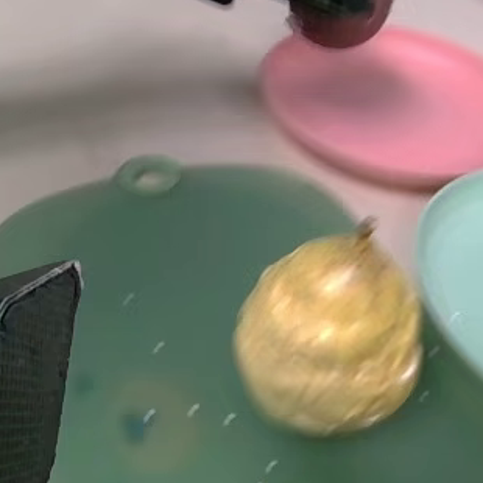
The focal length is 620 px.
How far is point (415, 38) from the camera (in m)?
0.491
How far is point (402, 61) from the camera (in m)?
0.491
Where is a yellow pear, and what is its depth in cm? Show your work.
Pixel: (327, 326)
Endpoints: (249, 391), (410, 288)
Apparent span = sqrt((410 - 249)^2 + (391 - 288)^2) = 191 px
Real span ≈ 7.3 cm
Depth = focal length * real span / apparent span = 620 * 7.3 / 191 = 23.7 cm
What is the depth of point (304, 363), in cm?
22.1
